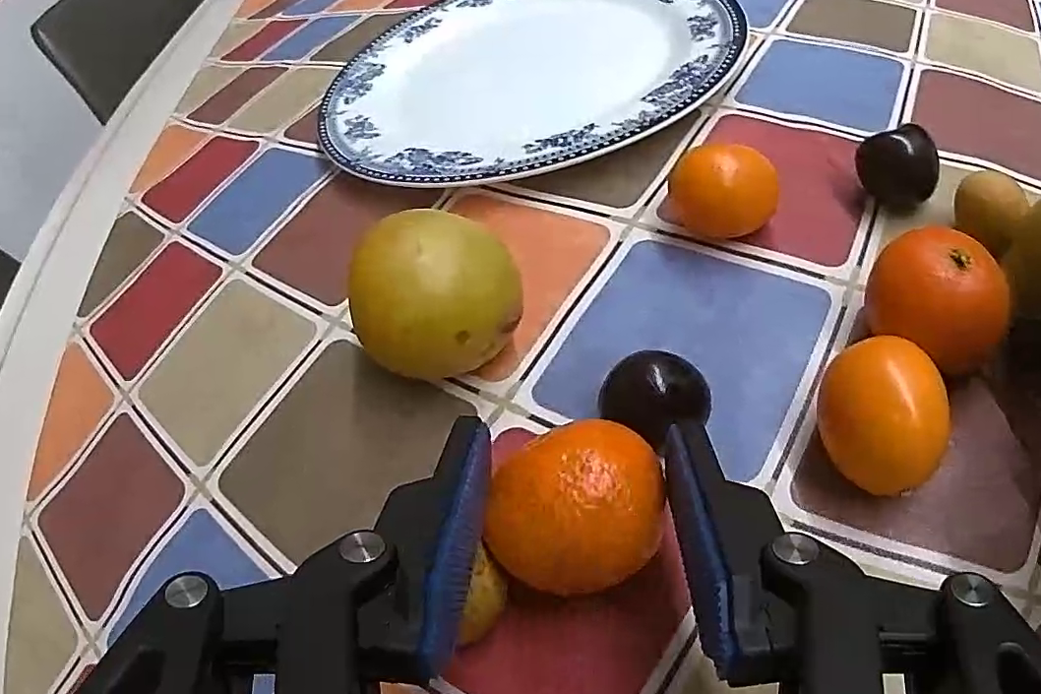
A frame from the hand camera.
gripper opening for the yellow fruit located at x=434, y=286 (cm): 5
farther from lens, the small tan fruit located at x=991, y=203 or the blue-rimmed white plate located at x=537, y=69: blue-rimmed white plate
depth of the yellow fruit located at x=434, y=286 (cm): 15
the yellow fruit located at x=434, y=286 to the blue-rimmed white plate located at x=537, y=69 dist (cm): 17
